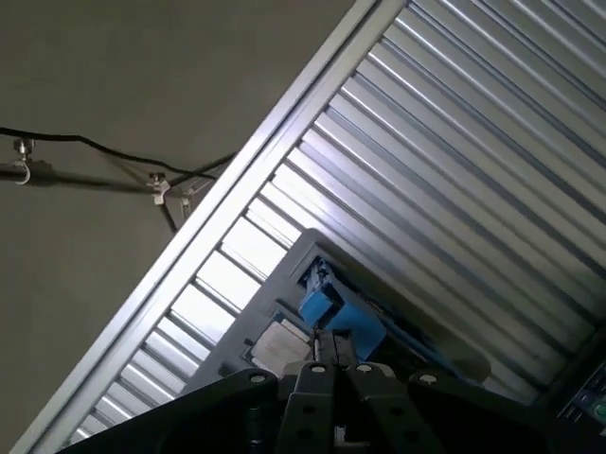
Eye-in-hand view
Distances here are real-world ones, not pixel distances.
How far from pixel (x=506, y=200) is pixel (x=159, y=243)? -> About 102 cm apart.
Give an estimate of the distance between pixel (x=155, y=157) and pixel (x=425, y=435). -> About 118 cm.
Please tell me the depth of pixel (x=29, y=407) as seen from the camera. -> It's roughly 116 cm from the lens.
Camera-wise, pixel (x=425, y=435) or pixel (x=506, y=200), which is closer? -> That would be pixel (x=425, y=435).
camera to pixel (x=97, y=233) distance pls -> I'd say 116 cm.
